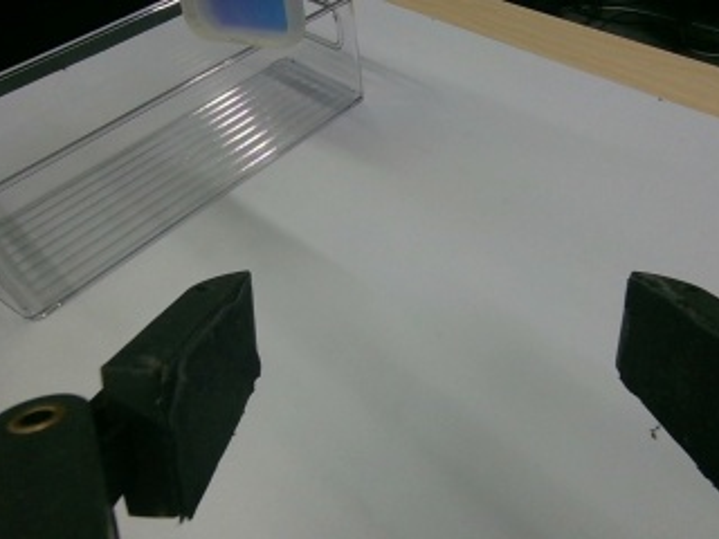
Range to pixel column 515, row 57?
A. 14.3 inches
B. 24.9 inches
C. 8.2 inches
A. 14.3 inches
Report the point-to-point distance between pixel column 551, row 445 and pixel column 113, row 463.
A. 4.1 inches
B. 11.4 inches
C. 19.1 inches
D. 6.8 inches
D. 6.8 inches
what is distance between pixel column 515, row 57 and pixel column 192, row 266
A. 57.2 inches
B. 19.0 inches
C. 11.0 inches
D. 33.0 inches
C. 11.0 inches
